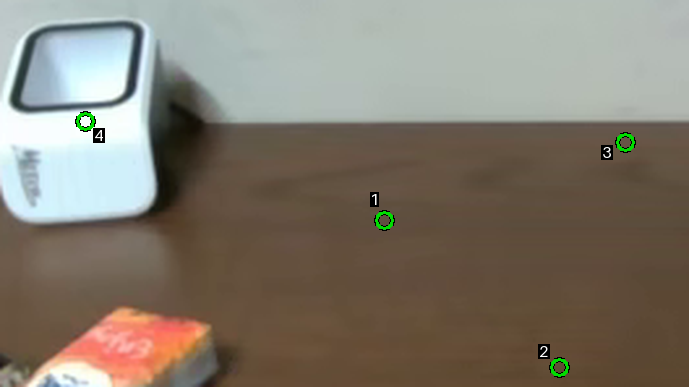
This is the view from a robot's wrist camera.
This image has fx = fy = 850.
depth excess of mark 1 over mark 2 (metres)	0.129
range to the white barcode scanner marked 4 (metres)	0.490
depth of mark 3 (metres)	0.549
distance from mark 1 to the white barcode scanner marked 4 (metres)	0.174
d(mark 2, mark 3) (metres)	0.240
